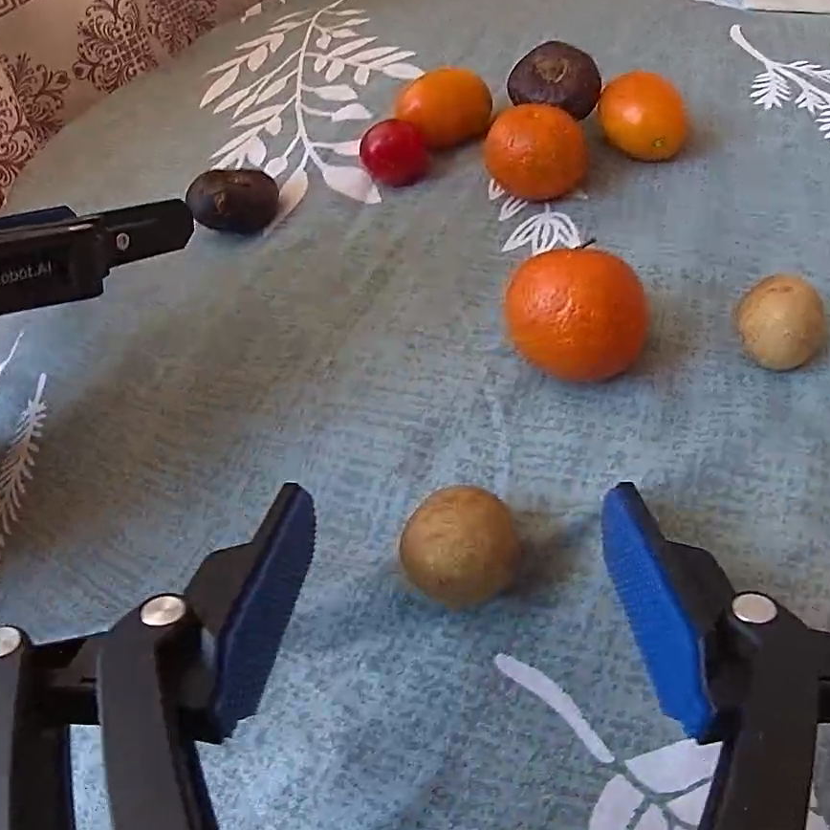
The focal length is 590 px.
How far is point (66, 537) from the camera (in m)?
0.155
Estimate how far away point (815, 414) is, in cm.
13.6
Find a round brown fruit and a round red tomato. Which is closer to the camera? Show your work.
Round brown fruit: pixel (462, 551), depth ≈ 11.2 cm
Round red tomato: pixel (393, 150), depth ≈ 23.6 cm
Compare the depths: 11.2 < 23.6
Answer: round brown fruit
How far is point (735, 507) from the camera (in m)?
0.124
